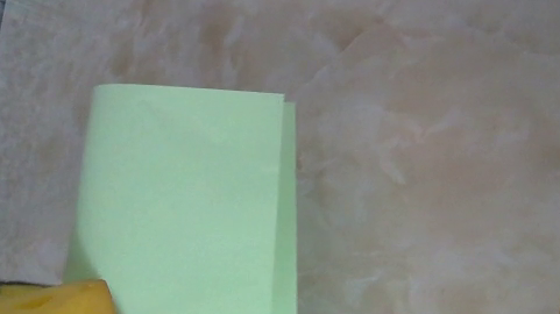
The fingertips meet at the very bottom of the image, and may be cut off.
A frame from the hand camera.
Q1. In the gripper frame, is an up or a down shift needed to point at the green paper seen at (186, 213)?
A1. down

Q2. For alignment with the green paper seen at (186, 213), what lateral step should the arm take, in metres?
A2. 0.061 metres to the left

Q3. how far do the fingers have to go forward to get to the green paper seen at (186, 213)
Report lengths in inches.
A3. 3.4 inches

